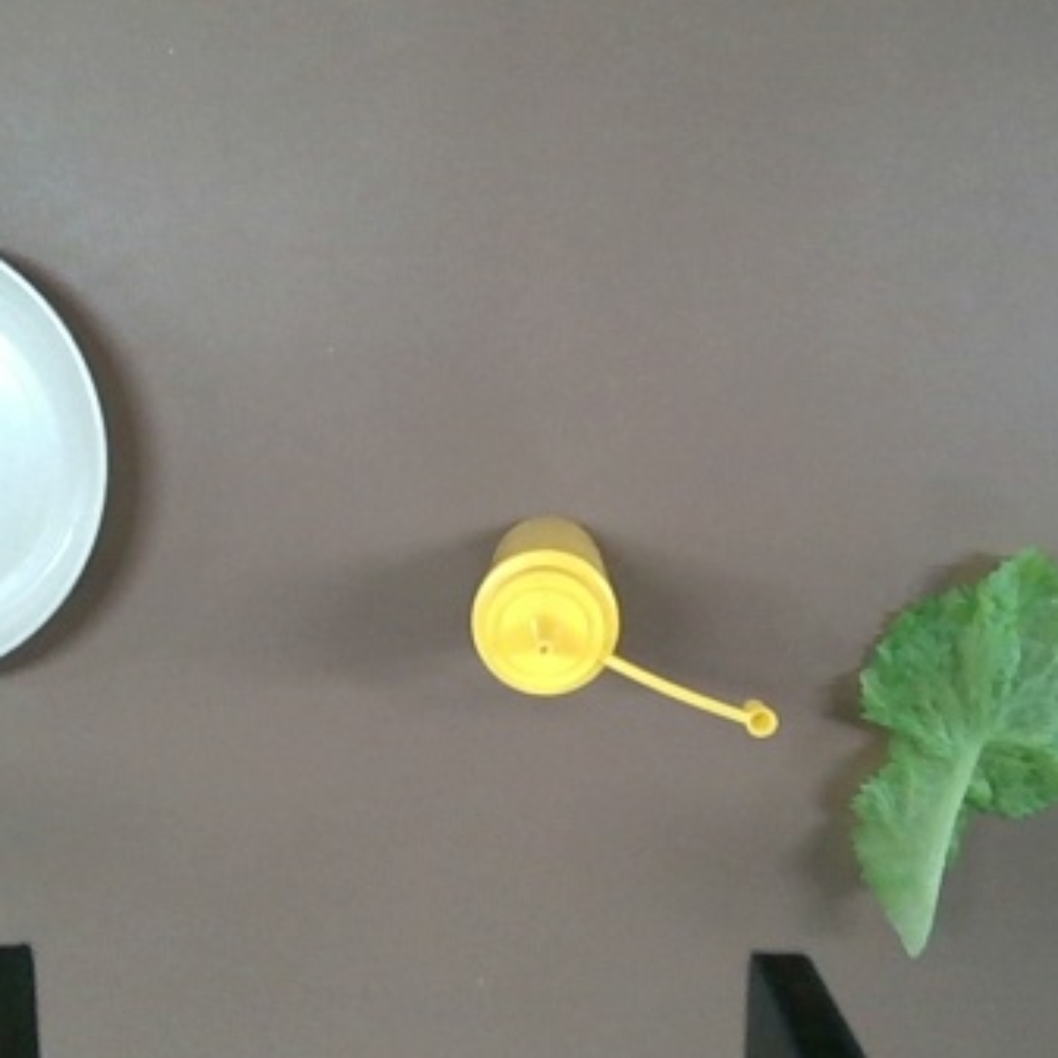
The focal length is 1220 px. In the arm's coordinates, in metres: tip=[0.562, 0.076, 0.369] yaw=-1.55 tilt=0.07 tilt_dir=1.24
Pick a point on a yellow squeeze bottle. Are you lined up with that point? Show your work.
Yellow squeeze bottle: at (547, 607)
Spot straight below the gripper: (490, 663)
Gap right in the image ~ 0.018 m
Gap up in the image ~ 0.019 m
Image right, in the arm's axes = (cos(yaw), sin(yaw)) = (cos(-1.55), sin(-1.55)) = (0.021, -1.000)
Image up, in the arm's axes = (-sin(yaw), cos(yaw)) = (1.000, 0.021)
Move = gap right * image right + gap up * image up = 0.018 * (0.021, -1.000) + 0.019 * (1.000, 0.021) = (0.019, -0.018) m
Goal = tip + move = (0.562, 0.076) + (0.019, -0.018) = (0.581, 0.058) m
Distance to move = sqrt(0.019**2 + (-0.018)**2) = 0.026 m
Lined up (within 0.02 m)? 0.026 >= 0.02, so no
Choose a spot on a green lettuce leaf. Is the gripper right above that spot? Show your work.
Green lettuce leaf: at (1003, 714)
Spot straight below the gripper: (490, 663)
Gap right in the image ~ 0.205 m
Gap up in the image ~ -0.047 m
Image right, in the arm's axes = (cos(yaw), sin(yaw)) = (cos(-1.55), sin(-1.55)) = (0.021, -1.000)
Image up, in the arm's axes = (-sin(yaw), cos(yaw)) = (1.000, 0.021)
Move = gap right * image right + gap up * image up = 0.205 * (0.021, -1.000) + (-0.047) * (1.000, 0.021) = (-0.043, -0.206) m
Goal = tip + move = (0.562, 0.076) + (-0.043, -0.206) = (0.519, -0.130) m
Distance to move = sqrt((-0.043)**2 + (-0.206)**2) = 0.210 m
Lined up (within 0.02 m)? 0.210 >= 0.02, so no
